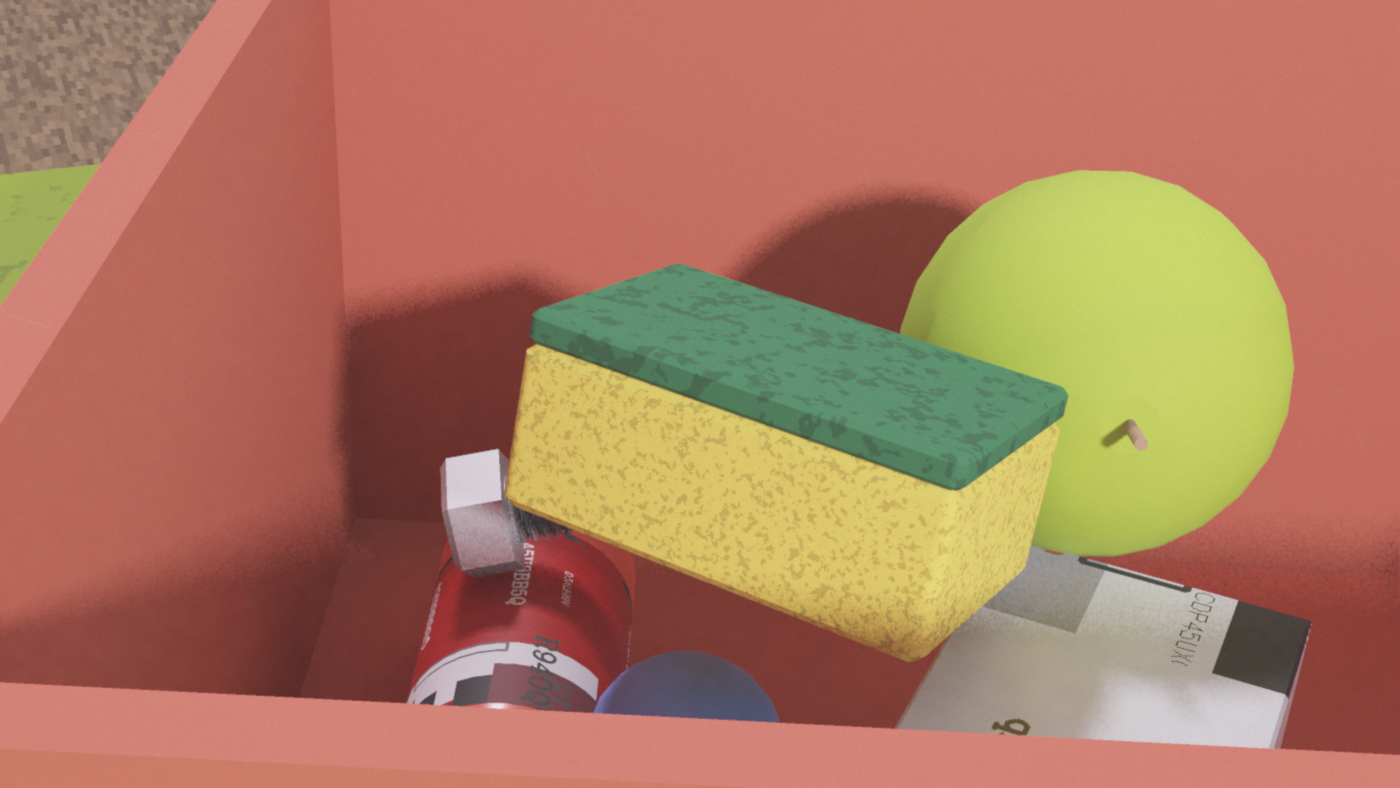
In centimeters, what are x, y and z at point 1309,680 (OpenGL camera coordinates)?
(15.3, -7.2, -49.6)

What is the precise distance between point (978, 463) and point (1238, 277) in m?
0.083

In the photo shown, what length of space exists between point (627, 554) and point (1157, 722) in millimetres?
156

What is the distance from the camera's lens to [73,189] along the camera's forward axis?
718 mm

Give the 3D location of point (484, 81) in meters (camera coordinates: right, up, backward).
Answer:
(-0.052, 0.075, -0.474)

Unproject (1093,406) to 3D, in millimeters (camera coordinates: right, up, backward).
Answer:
(73, -2, -369)

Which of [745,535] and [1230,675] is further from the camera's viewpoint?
[1230,675]

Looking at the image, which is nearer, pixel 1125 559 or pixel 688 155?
pixel 688 155

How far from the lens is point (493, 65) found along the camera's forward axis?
1.548ft

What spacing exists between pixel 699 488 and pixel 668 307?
42 mm

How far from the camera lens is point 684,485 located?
0.346 meters

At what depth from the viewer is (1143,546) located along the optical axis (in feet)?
1.286

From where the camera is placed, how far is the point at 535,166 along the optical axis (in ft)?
1.591

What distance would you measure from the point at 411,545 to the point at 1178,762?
1.124 ft

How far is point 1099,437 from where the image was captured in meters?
0.370

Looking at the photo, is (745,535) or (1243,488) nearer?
(745,535)

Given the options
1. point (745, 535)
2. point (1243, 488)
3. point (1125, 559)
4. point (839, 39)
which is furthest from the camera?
point (1125, 559)

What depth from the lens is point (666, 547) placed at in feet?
1.149

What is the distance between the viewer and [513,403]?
0.519 m

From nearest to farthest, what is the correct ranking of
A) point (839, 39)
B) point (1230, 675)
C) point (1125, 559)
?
1. point (1230, 675)
2. point (839, 39)
3. point (1125, 559)

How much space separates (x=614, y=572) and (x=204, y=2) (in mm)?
2655

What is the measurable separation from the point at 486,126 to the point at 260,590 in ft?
0.421

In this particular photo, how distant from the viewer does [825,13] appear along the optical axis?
46.3 centimetres
